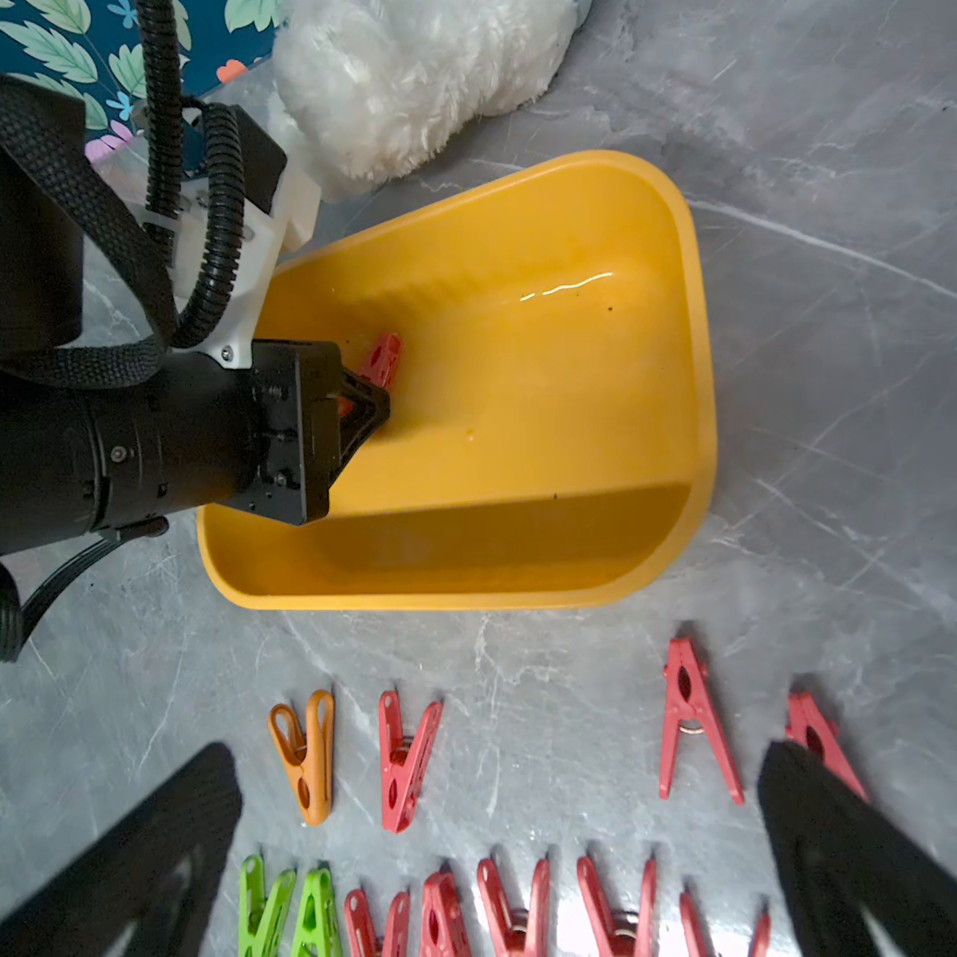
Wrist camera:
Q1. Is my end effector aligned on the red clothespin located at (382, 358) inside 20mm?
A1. no

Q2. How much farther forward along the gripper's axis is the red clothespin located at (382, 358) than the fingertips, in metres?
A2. 0.236m in the pointing direction.

